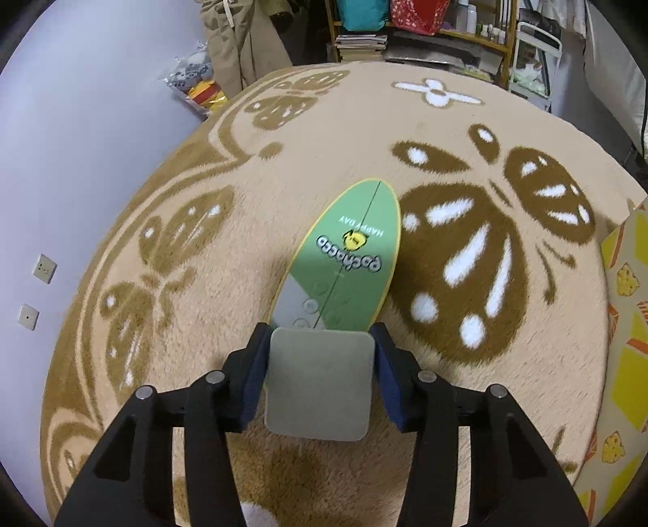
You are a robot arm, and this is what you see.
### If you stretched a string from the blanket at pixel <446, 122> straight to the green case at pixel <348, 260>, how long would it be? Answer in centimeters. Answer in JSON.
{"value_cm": 18.8}

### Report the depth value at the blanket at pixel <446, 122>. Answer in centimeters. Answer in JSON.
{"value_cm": 19.6}

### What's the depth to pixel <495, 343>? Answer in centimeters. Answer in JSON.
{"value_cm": 11.4}

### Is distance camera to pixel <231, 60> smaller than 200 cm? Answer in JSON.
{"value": true}

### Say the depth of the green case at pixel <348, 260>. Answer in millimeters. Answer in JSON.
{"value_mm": 134}

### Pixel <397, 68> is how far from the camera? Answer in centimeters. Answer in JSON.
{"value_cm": 28.8}

